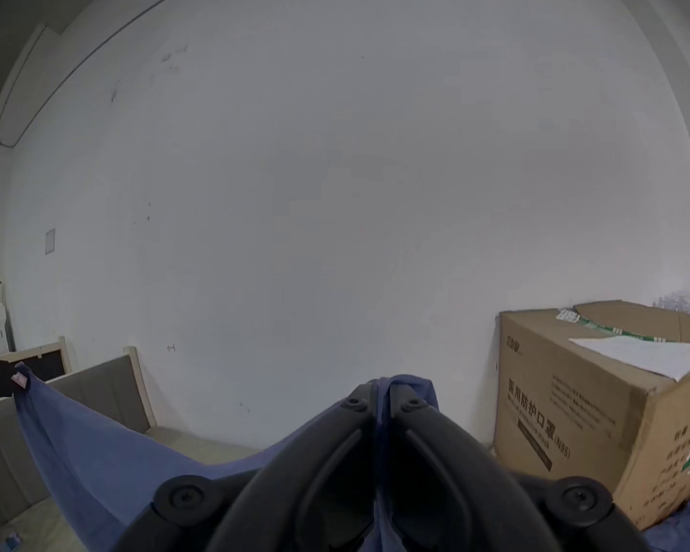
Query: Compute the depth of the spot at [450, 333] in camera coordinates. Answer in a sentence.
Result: The distance between the camera and the spot at [450, 333] comes out to 32.1 inches.
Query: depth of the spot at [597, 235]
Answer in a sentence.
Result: The camera depth at the spot at [597, 235] is 27.3 inches.
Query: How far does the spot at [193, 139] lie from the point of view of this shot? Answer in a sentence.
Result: The camera depth at the spot at [193, 139] is 37.4 inches.
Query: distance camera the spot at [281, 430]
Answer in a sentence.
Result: The image puts the spot at [281, 430] at a depth of 36.7 inches.
